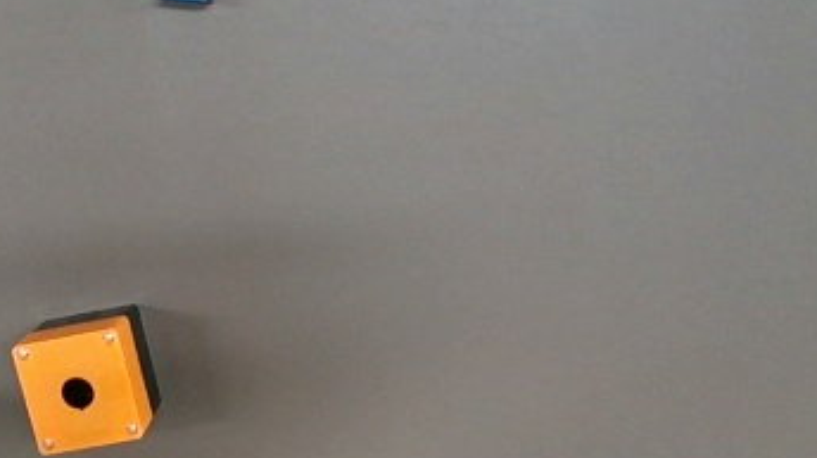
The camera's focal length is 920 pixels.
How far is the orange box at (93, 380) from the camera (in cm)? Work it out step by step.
True size ≈ 8.7 cm
Edge pixels: (25, 394), (153, 368)
Size in the image = √((153 − 25)² + (394 − 368)²) = 131 px
Distance from the camera = focal length × true size ÷ size in the image = 920 × 8.7 ÷ 131 = 61.1 cm
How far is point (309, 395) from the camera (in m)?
0.67
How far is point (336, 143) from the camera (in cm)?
63.4
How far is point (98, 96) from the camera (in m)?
0.63
